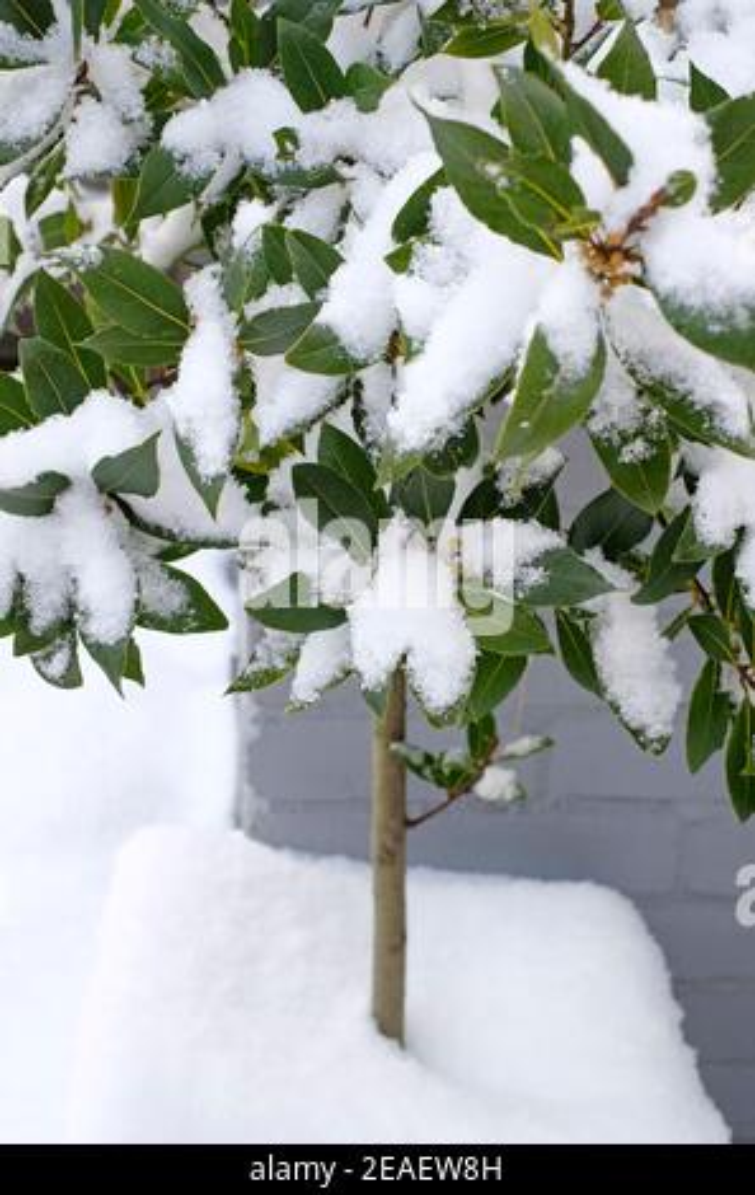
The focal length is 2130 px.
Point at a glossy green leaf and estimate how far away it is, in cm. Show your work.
Location: (547, 397)
Opposite edges: (502, 458), (598, 336)
Size in the image = sqrt((598 - 502)^2 + (458 - 336)^2) = 155 px
Actual size: about 6.5 cm
Distance from the camera = focal length * actual size / size in the image = 2130 * 6.5 / 155 = 89.3 cm
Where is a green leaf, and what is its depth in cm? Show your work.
Location: (507, 184)
Opposite edges: (428, 120), (560, 222)
Size in the image = sqrt((560 - 428)^2 + (222 - 120)^2) = 167 px
Actual size: about 7.0 cm
Distance from the camera = focal length * actual size / size in the image = 2130 * 7.0 / 167 = 89.3 cm
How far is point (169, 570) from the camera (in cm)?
110.9
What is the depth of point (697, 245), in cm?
89.1
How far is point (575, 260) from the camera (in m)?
0.908
